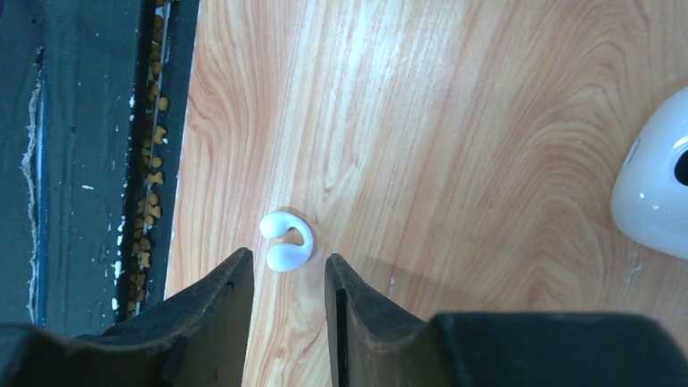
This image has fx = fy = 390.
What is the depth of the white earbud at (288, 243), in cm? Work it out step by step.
Actual size ~ 2.8 cm
Endpoints: (281, 211), (294, 268)
Size in the image = sqrt((294 - 281)**2 + (268 - 211)**2) = 58 px
Distance = focal length * actual size / size in the image = 390 * 2.8 / 58 = 18.8 cm
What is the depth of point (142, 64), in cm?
20.3
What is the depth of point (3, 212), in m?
0.249
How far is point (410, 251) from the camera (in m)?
0.164
